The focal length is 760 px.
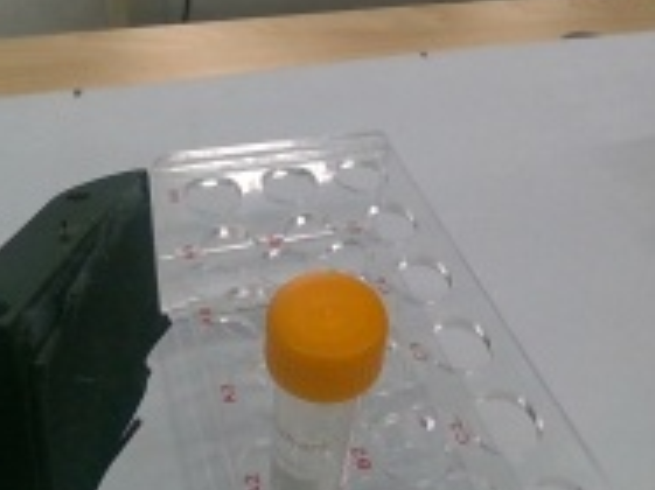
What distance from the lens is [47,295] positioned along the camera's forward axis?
7.1cm

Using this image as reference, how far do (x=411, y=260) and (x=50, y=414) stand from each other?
0.515 ft

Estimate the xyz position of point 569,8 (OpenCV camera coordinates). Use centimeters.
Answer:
(18.3, -17.9, 56.4)

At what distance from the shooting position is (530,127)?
401 millimetres

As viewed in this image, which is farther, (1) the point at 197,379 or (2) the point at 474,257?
(2) the point at 474,257

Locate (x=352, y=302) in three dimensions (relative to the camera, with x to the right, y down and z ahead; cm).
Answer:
(0.4, 1.0, 13.1)

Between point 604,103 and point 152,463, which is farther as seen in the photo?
point 604,103

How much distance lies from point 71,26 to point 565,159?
1.736 metres

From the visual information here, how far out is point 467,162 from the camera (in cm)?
37.3

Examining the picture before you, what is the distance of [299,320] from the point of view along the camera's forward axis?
0.128m

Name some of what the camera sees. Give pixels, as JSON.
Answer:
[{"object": "clear rack", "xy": [429, 365]}]

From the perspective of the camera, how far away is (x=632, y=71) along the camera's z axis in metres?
0.456

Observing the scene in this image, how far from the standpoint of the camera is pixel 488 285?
0.311 m

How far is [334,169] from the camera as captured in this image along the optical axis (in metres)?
0.244

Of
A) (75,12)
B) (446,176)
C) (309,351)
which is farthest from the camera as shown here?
(75,12)

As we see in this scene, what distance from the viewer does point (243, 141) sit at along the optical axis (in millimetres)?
369

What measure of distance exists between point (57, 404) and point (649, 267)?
306 mm

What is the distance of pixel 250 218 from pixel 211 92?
0.192m
